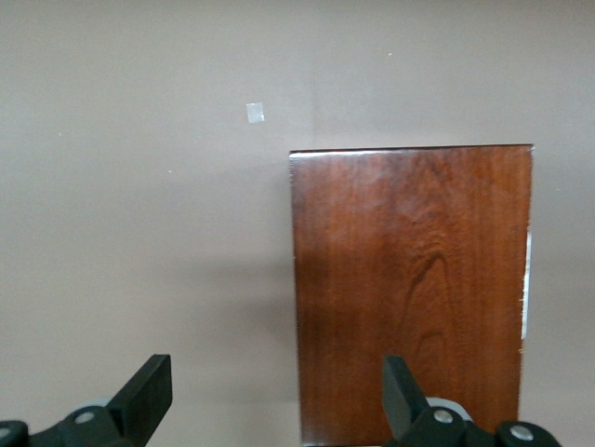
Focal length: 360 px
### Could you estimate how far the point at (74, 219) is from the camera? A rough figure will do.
59 centimetres.

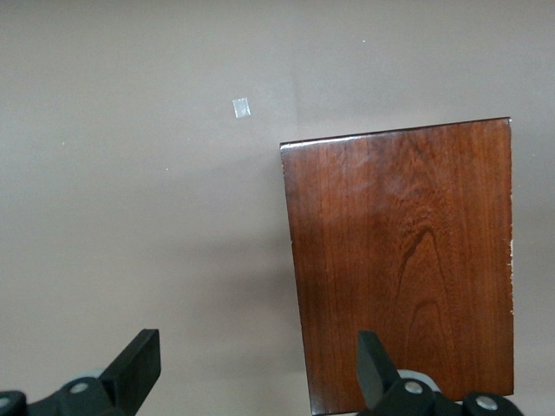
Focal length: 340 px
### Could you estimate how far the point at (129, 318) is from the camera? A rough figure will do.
62 centimetres.

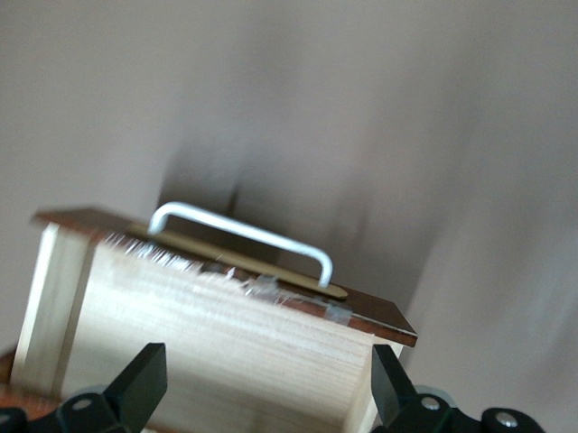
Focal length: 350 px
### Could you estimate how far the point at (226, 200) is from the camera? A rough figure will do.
46 centimetres.

